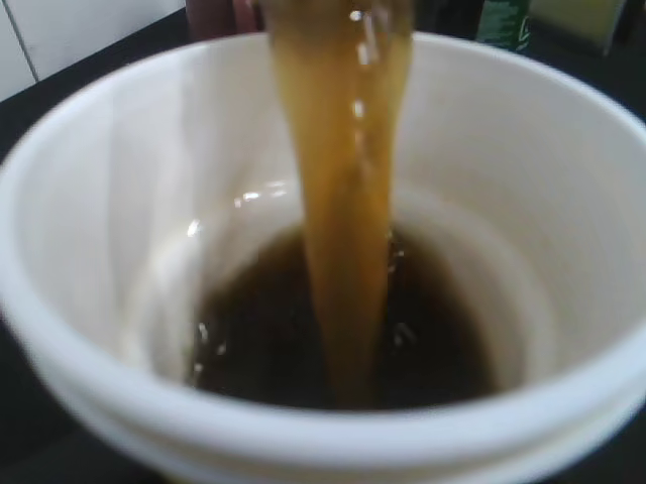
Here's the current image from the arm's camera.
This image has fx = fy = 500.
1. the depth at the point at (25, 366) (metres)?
0.190 metres.
